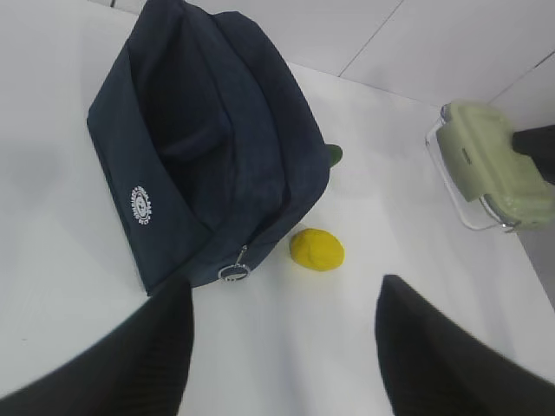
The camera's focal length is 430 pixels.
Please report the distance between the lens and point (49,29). 49.7 centimeters
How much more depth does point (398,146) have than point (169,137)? 45.1 centimeters
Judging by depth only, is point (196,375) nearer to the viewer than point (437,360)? No
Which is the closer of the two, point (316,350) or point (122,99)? Point (122,99)
